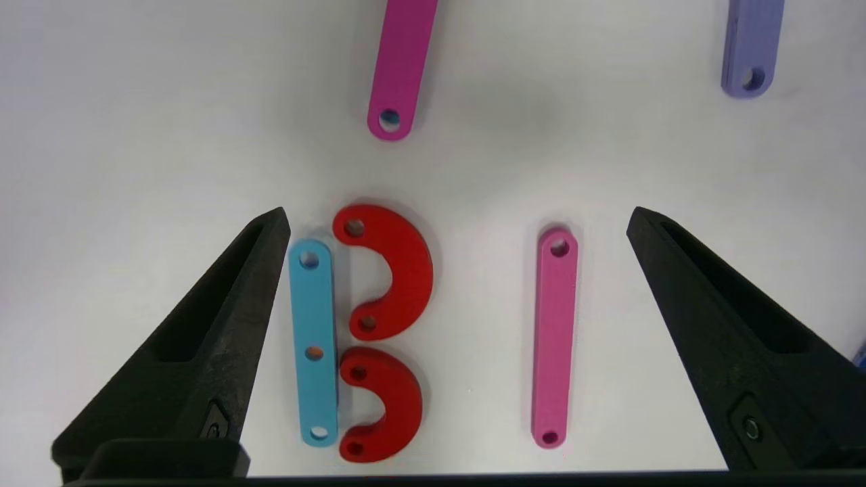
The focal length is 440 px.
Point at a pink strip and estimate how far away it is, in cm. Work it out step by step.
Location: (557, 338)
Edges: (534, 336), (573, 337)
Size in the image = sqrt((573 - 534)**2 + (337 - 336)**2) = 39 px
Actual size ~ 1.9 cm
Depth = focal length * actual size / size in the image = 440 * 1.9 / 39 = 21.4 cm
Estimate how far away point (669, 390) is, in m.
0.241
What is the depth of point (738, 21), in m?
0.180
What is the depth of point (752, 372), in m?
0.076
